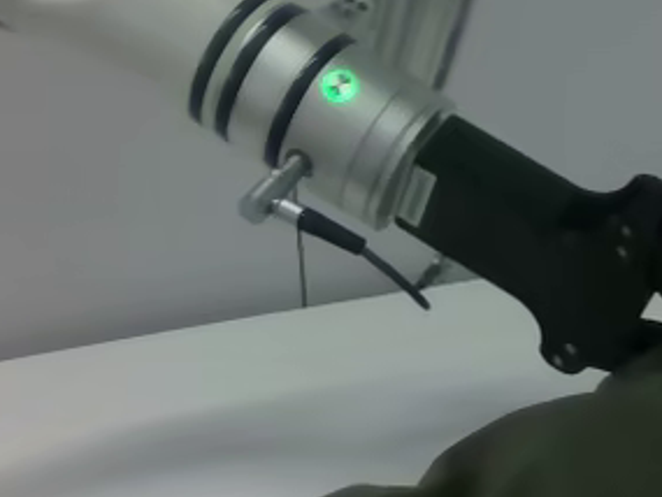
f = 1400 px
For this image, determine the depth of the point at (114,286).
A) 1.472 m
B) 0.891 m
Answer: B) 0.891 m
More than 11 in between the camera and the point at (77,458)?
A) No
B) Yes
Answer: B) Yes
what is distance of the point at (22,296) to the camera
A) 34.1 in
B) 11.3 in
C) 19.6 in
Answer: A) 34.1 in
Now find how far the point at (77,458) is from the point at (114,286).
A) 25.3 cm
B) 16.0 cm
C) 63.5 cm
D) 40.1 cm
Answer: A) 25.3 cm
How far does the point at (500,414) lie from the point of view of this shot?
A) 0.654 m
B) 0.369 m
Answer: A) 0.654 m
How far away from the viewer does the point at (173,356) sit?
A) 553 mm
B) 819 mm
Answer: B) 819 mm
